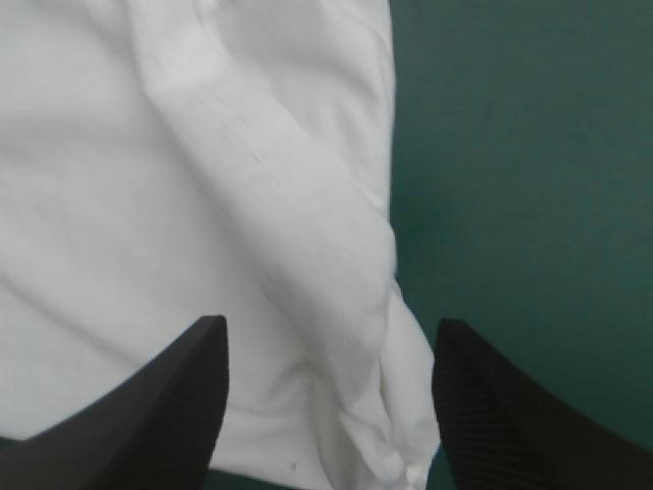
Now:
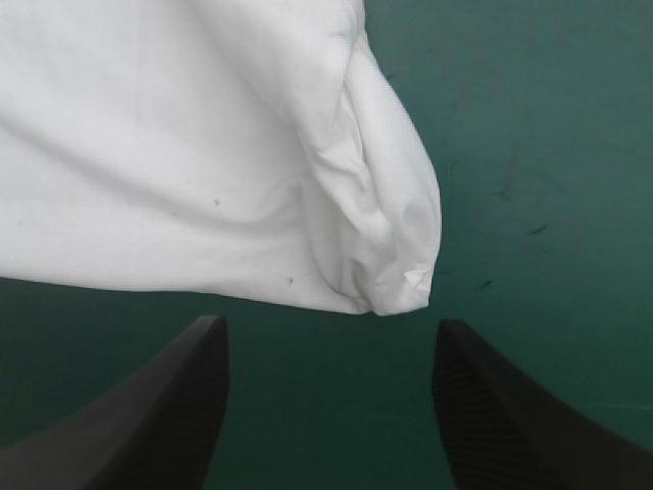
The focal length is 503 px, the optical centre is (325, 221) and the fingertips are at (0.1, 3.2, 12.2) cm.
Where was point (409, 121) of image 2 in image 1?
[423, 336]
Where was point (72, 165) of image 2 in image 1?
[83, 336]
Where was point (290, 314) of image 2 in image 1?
out of view
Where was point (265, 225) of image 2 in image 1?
[274, 410]
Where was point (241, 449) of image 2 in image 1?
out of view
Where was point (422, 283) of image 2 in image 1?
[422, 475]
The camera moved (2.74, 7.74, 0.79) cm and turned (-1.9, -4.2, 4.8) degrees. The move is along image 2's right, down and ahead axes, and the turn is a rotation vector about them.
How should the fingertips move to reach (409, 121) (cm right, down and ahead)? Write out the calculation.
Same point in image 1: (423, 336)
Lens distortion: small
Without the rotation = (423, 336) rotated by (1.9, 4.2, -4.8) degrees = (470, 310)
Disparity in y = 310 − 121 = 189 px
Pixels from centre = 310 − 221 = 89 px
Depth = (focal length × move down − pixels from centre × move ahead) / disparity = (503 × 7.74 − 89 × 0.79) / 189 = (3893.22 − 70.31) / 189 = 3822.91 / 189 = 20.2 cm
Right of the camera = (x − centre x) × depth / focal length = (409 − 325) × 20.2 / 503 = 3.4 cm
Down from the camera = (y − centre y) × depth / focal length = (121 − 221) × 20.2 / 503 = -4.0 cm
From the fingertips = (right, down, depth) − fingertips = (3.4, -4.0, 20.2) − (0.1, 3.2, 12.2) = (3.3, -7.2, 8.0) cm
Would closing now pinch that exact spot? no
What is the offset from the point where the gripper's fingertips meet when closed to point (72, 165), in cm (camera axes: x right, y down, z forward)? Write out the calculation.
Same point in image 1: (83, 336)
Lens distortion: small
Without the rotation = (83, 336) rotated by (1.9, 4.2, -4.8) degrees = (138, 333)
Disparity in y = 333 − 165 = 168 px
Pixels from centre = 333 − 221 = 112 px
Depth = (focal length × move down − pixels from centre × move ahead) / disparity = (503 × 7.74 − 112 × 0.79) / 168 = (3893.22 − 88.48) / 168 = 3804.74 / 168 = 22.6 cm
Right of the camera ≈ -11.2 cm
Down from the camera ≈ -2.5 cm
From the fingertips = (right, down, depth) − fingertips = (-11.2, -2.5, 22.6) − (0.1, 3.2, 12.2) = (-11.3, -5.7, 10.4) cm
Would closing now pinch that exact spot? no
